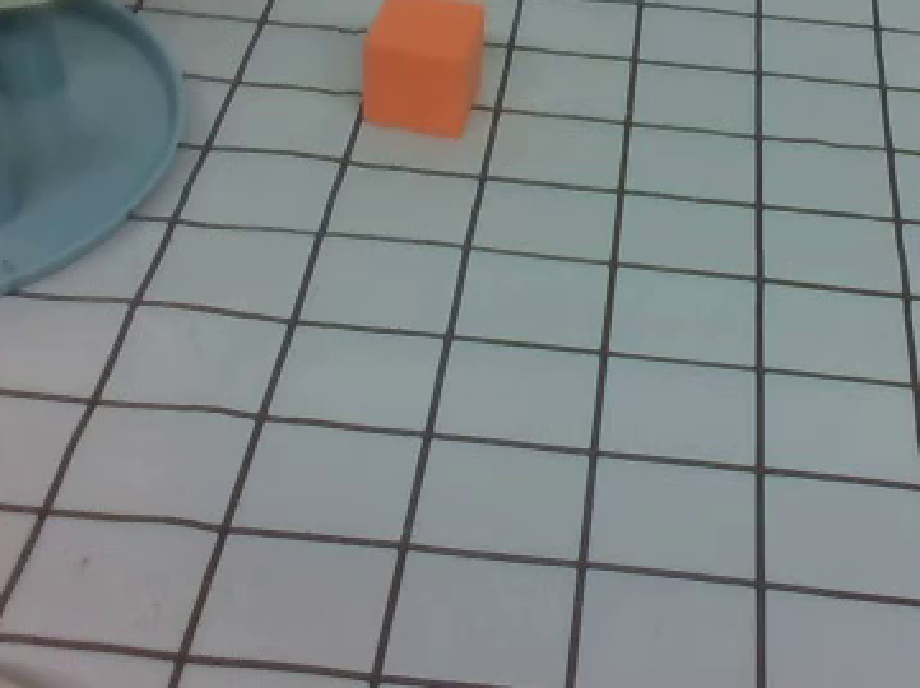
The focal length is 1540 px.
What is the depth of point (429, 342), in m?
0.484
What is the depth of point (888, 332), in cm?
50.7
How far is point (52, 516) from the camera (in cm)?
42.2
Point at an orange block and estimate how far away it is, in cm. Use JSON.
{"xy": [424, 44], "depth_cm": 54.4}
